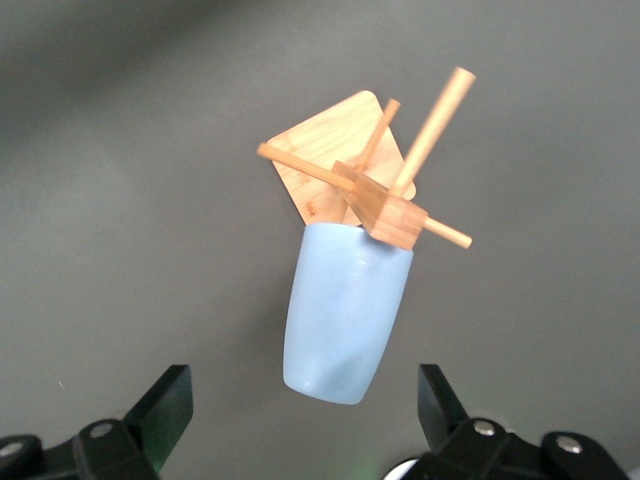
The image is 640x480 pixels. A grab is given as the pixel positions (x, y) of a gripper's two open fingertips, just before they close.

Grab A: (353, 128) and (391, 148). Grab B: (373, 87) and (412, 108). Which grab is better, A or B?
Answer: A

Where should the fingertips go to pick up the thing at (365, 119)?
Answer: [[355, 128], [394, 142]]

